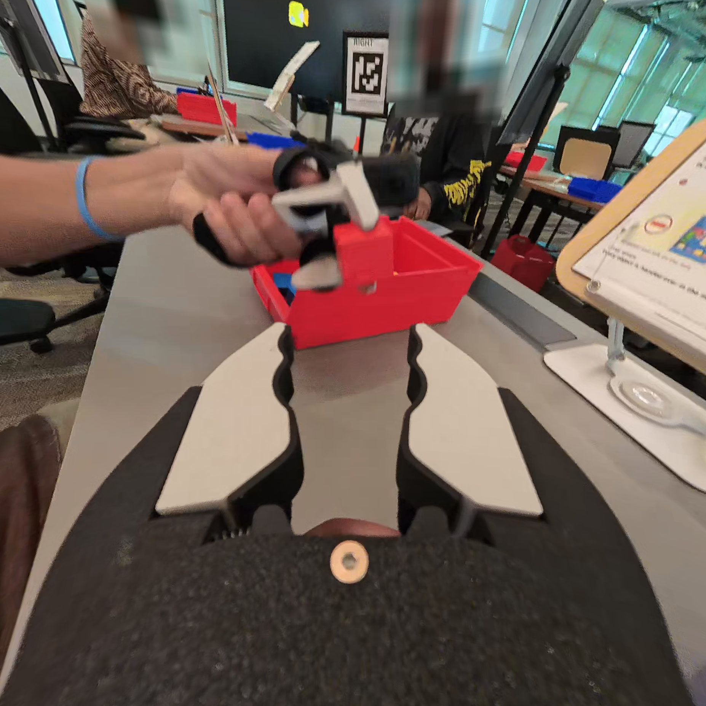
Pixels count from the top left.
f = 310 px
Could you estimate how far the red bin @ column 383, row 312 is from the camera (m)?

0.409

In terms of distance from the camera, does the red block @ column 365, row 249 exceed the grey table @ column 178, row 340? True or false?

false

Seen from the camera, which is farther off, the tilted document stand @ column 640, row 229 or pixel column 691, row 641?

tilted document stand @ column 640, row 229

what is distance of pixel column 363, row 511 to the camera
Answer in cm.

25.1

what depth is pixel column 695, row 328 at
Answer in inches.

11.7

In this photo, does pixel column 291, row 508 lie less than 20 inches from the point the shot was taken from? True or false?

true

